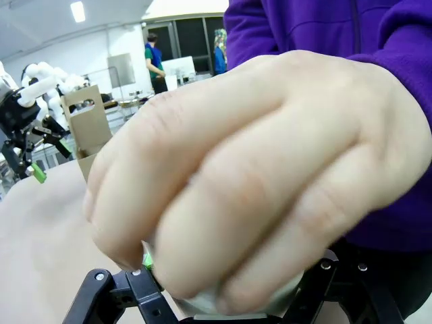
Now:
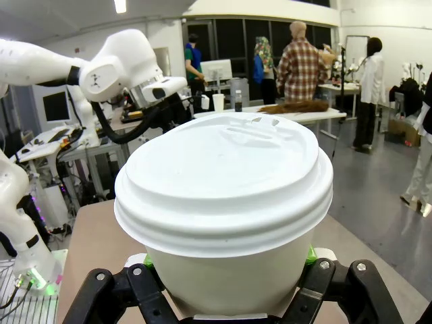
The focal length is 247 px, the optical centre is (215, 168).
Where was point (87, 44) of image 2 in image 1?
[49, 58]
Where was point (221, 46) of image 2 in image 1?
[183, 46]
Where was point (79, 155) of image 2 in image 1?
[39, 155]
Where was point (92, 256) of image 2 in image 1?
[8, 219]
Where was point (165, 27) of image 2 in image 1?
[126, 33]
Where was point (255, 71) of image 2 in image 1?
[217, 64]
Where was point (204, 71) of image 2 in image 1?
[166, 69]
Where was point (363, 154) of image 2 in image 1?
hidden
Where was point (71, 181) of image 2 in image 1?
hidden
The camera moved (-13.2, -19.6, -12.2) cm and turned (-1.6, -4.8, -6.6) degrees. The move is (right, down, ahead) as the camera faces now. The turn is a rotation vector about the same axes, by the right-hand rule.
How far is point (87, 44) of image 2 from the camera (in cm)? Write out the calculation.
Match in image 1: (49, 58)
Lens distortion: too large to triangulate
Depth: about 501.4 cm
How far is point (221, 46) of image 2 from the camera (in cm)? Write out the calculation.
Match in image 1: (183, 46)
Lens distortion: too large to triangulate
Depth: about 609.5 cm
